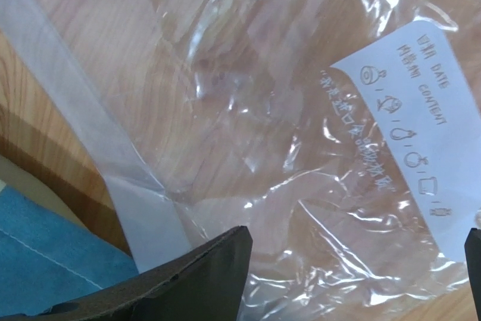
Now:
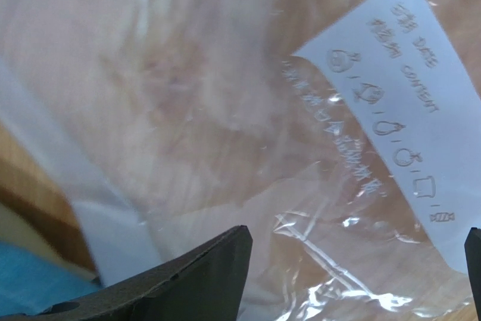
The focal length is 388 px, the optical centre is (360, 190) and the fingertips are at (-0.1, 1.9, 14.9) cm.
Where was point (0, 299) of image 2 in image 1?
[35, 258]
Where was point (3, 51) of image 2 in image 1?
[66, 33]
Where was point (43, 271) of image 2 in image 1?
[77, 236]
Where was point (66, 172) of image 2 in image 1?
[102, 148]
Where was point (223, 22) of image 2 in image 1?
[273, 33]
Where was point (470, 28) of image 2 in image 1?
[477, 61]
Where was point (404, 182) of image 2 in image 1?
[411, 180]
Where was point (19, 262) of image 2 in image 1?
[55, 226]
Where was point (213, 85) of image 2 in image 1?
[255, 84]
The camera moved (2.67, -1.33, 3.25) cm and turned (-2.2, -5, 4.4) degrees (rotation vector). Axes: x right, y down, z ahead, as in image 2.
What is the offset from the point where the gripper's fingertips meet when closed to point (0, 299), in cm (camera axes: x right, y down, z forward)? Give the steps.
Same point in image 1: (35, 258)
Lens distortion: small
With the camera's turn undone = (35, 258) rotated by (2.2, 5, -4.4) degrees = (96, 261)
Parallax in x = 96 - 0 = 96 px
Pixels from centre = 96 - 360 = -264 px
Depth = (focal length * move right - pixels from centre * move ahead) / parallax = (388 * 2.67 - (-264) * 3.25) / 96 = (1035.96 - (-858)) / 96 = 1893.96 / 96 = 19.7 cm
Right of the camera ~ -18.5 cm
Down from the camera ~ 5.6 cm
From the fingertips = (right, down, depth) - fingertips = (-18.5, 5.6, 19.7) - (-0.1, 1.9, 14.9) = (-18.4, 3.7, 4.8) cm
Between the fingers? no
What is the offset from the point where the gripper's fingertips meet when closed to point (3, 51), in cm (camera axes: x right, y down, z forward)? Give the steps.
Same point in image 1: (66, 33)
Lens distortion: small
With the camera's turn undone = (66, 33) rotated by (2.2, 5, -4.4) degrees = (101, 46)
Parallax in x = 101 - 3 = 98 px
Pixels from centre = 101 - 360 = -259 px
Depth = (focal length * move right - pixels from centre * move ahead) / parallax = (388 * 2.67 - (-259) * 3.25) / 98 = (1035.96 - (-841.75)) / 98 = 1877.71 / 98 = 19.2 cm
Right of the camera ~ -17.9 cm
Down from the camera ~ -6.9 cm
From the fingertips = (right, down, depth) - fingertips = (-17.9, -6.9, 19.2) - (-0.1, 1.9, 14.9) = (-17.8, -8.8, 4.3) cm
Between the fingers? no
